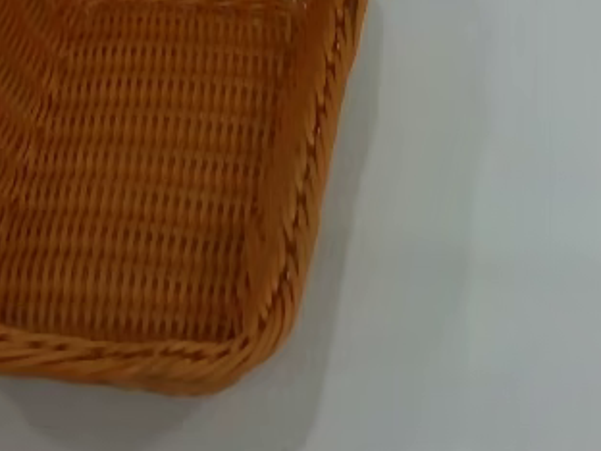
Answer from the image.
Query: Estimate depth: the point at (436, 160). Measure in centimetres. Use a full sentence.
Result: The z-distance from the camera to the point at (436, 160) is 57 centimetres.
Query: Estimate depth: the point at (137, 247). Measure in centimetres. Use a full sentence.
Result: The z-distance from the camera to the point at (137, 247) is 54 centimetres.
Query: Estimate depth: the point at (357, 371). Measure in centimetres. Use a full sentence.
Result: The z-distance from the camera to the point at (357, 371) is 51 centimetres.
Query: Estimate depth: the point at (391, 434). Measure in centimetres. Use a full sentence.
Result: The z-distance from the camera to the point at (391, 434) is 50 centimetres.
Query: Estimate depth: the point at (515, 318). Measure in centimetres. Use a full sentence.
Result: The z-distance from the camera to the point at (515, 318) is 52 centimetres.
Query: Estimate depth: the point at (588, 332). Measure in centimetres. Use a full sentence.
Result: The z-distance from the camera to the point at (588, 332) is 52 centimetres.
